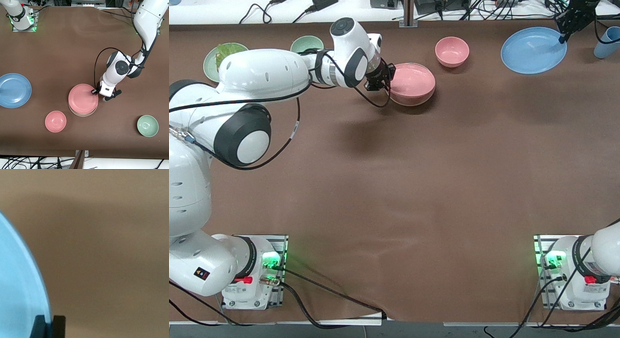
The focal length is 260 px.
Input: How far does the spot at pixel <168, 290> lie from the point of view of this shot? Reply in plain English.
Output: The camera depth at the spot at pixel <168, 290> is 42.7 cm.
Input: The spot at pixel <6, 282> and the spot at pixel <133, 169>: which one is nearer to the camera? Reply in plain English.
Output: Of the spot at pixel <6, 282> and the spot at pixel <133, 169>, nearest the camera position is the spot at pixel <6, 282>.
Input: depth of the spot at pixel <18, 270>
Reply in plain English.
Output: The distance from the camera to the spot at pixel <18, 270> is 16.8 cm.
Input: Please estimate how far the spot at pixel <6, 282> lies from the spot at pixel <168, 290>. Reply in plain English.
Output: A straight line from the spot at pixel <6, 282> to the spot at pixel <168, 290> would be 31.8 cm long.
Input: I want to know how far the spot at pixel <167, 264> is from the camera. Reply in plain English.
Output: The camera's distance to the spot at pixel <167, 264> comes out to 41.2 cm.
